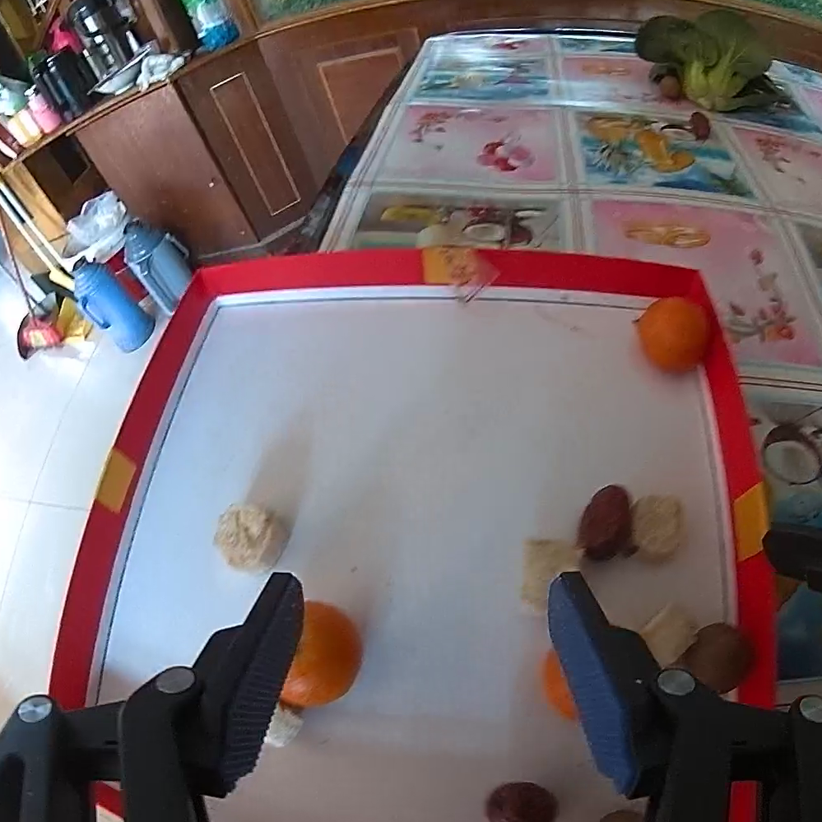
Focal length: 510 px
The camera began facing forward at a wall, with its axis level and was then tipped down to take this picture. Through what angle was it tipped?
Around 56°

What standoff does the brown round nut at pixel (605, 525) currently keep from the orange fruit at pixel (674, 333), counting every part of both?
Around 6 cm

